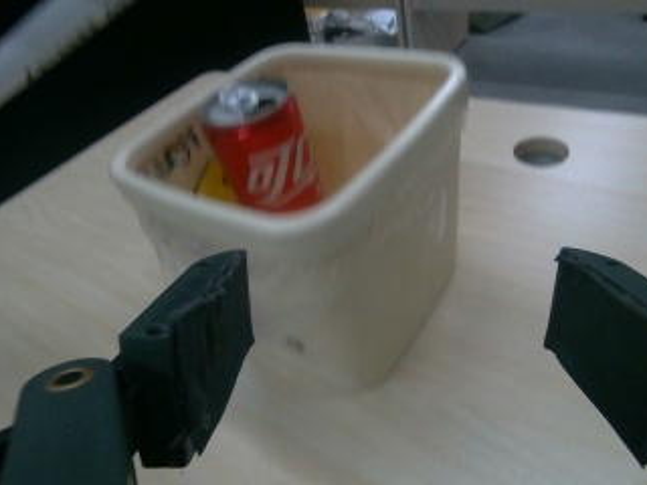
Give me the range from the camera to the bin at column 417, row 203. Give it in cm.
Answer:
22.8 centimetres
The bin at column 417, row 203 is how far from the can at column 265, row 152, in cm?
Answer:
8.9 centimetres
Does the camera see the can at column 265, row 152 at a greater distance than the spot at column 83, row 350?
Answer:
Nope
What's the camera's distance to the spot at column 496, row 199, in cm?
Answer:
37.3 centimetres
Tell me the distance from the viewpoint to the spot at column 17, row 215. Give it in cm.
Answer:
53.3 centimetres
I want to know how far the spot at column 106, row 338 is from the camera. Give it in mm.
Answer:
364 millimetres
